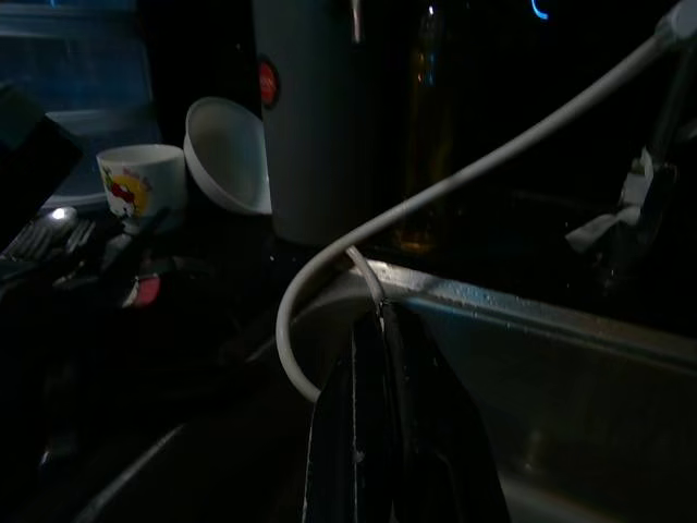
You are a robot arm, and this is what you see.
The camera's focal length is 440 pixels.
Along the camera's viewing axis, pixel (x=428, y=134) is 38.8 cm out.
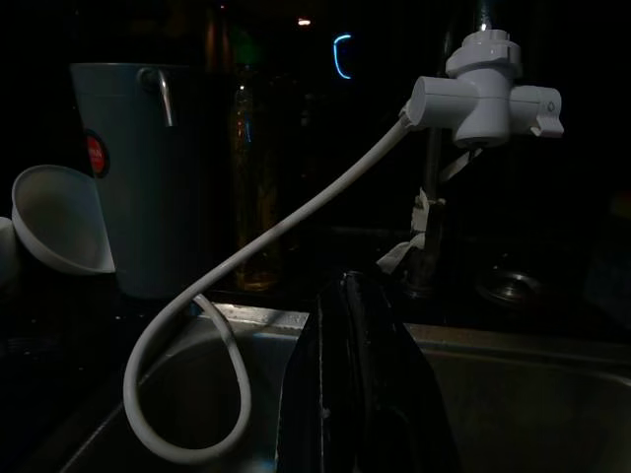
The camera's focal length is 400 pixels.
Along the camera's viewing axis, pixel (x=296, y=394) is 6.9 cm out.
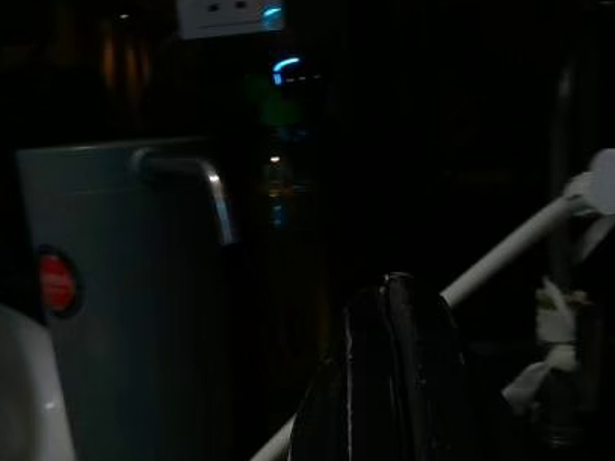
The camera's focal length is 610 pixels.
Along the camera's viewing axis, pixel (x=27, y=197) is 37.5 cm out.
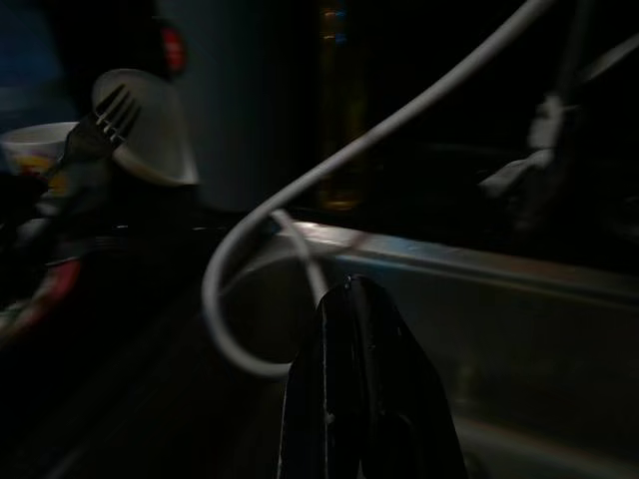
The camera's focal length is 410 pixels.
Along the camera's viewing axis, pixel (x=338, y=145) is 37.9 cm out.
